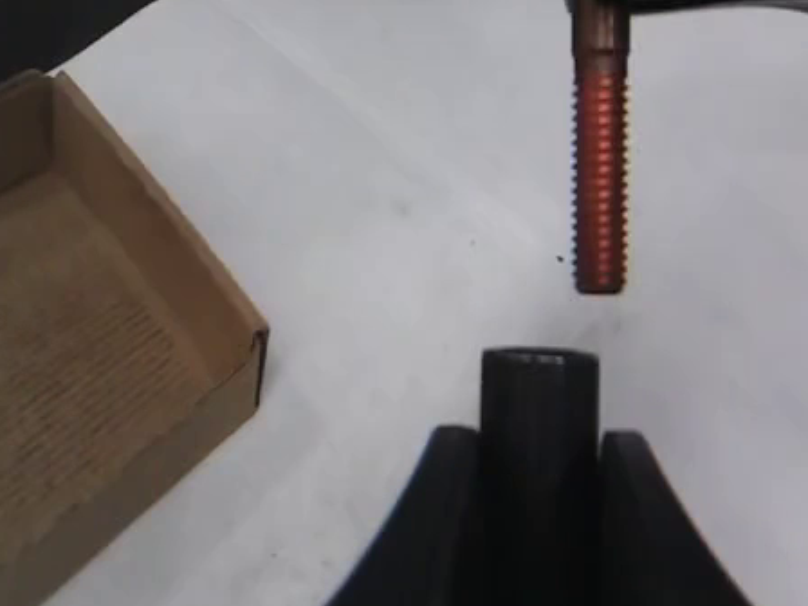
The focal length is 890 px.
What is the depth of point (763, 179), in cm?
42.8
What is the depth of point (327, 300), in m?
0.34
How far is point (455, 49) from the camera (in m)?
0.44
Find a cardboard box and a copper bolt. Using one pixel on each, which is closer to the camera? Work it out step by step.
Cardboard box: at (107, 345), depth ~ 30.2 cm
Copper bolt: at (601, 38), depth ~ 12.2 cm
Depths: 12.2 < 30.2
Closer: copper bolt
